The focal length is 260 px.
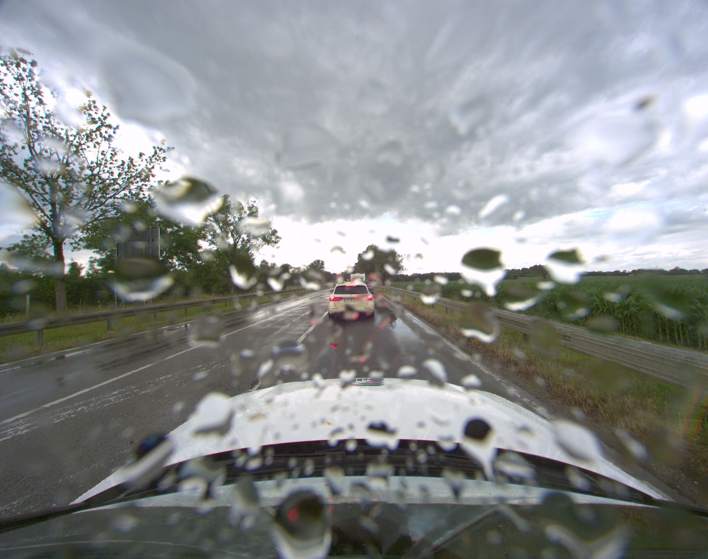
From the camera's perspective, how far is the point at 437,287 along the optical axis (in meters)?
37.3

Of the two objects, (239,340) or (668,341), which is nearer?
(239,340)

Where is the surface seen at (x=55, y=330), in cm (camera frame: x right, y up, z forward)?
(-1044, -180, 911)

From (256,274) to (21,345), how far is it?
172 feet

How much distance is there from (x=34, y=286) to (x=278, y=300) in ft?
72.1

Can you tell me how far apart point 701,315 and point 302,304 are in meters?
17.5

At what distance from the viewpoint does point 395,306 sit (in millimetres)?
15178

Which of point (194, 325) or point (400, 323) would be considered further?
point (194, 325)

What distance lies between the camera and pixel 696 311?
8179 mm

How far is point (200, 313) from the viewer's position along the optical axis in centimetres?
1435

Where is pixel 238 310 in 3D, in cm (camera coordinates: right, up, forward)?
(-742, -199, 1624)

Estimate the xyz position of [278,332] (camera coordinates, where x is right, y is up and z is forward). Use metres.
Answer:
(-2.45, -1.64, 8.05)

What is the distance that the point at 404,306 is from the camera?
575 inches

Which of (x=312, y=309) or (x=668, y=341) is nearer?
(x=668, y=341)

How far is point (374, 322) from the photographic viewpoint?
9.53m

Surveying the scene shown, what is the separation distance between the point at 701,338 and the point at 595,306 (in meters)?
3.87

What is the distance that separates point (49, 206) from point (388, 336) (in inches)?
749

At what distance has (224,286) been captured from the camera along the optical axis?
46.4m

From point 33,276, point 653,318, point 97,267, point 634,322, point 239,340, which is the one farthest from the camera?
point 97,267

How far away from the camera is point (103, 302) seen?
90.1 feet

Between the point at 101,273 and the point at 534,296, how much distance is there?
44025 millimetres

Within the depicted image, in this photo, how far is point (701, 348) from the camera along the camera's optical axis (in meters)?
8.19

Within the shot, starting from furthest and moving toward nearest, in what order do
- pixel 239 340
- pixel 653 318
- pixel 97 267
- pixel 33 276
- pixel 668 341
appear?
pixel 97 267 → pixel 33 276 → pixel 653 318 → pixel 668 341 → pixel 239 340
